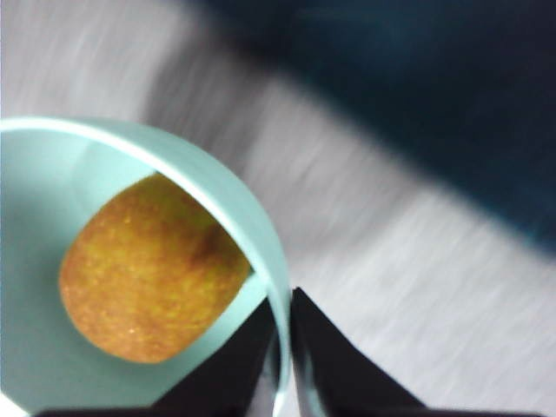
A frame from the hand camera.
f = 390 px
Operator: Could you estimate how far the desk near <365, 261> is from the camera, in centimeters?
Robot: Around 18.6 cm
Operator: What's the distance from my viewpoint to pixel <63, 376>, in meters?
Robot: Around 0.147 m
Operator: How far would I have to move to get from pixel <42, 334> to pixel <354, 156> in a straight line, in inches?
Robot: Around 5.5 in
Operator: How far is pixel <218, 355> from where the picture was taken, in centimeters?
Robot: Around 8.3 cm
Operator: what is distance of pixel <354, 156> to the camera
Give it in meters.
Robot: Around 0.166 m
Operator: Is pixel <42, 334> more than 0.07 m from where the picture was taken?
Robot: Yep
